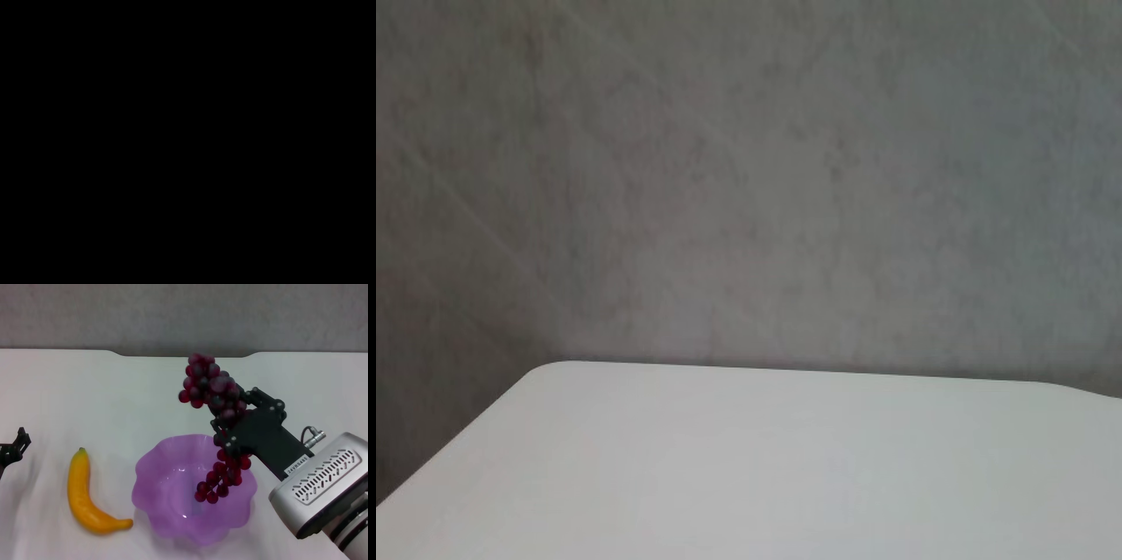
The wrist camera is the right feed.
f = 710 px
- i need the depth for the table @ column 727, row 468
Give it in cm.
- roughly 39.7cm
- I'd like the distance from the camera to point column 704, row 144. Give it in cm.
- roughly 49.8cm
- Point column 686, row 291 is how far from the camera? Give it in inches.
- roughly 21.0in
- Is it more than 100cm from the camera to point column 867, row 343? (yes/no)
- no
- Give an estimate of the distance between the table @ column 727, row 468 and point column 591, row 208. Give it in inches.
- roughly 8.9in
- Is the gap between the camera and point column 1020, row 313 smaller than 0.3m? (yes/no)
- no
